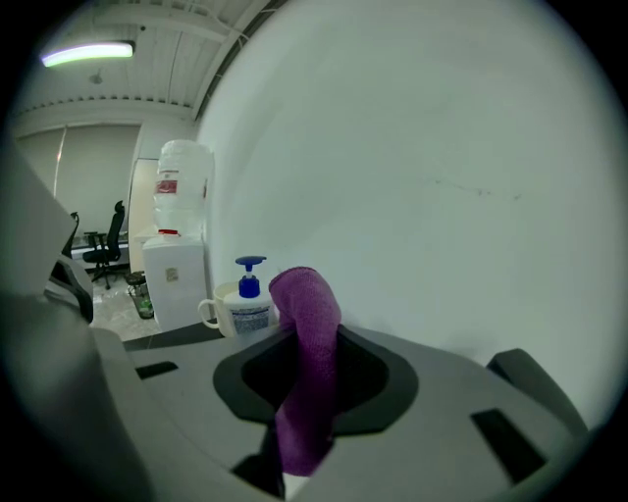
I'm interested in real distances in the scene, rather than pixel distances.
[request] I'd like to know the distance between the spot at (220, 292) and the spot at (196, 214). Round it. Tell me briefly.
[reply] Around 24 in, point to point.
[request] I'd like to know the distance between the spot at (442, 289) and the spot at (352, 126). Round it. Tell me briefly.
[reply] Around 7 in, point to point.
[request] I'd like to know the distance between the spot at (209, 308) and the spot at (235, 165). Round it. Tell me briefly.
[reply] Around 28 in, point to point.
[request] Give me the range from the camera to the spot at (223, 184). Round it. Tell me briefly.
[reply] About 16 in from the camera.
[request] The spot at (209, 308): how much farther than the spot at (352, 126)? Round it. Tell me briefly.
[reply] The spot at (209, 308) sits 21 in further back.
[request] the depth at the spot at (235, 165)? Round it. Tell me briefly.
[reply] 13 in, roughly.
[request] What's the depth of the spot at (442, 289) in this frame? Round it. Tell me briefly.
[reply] About 4 in from the camera.
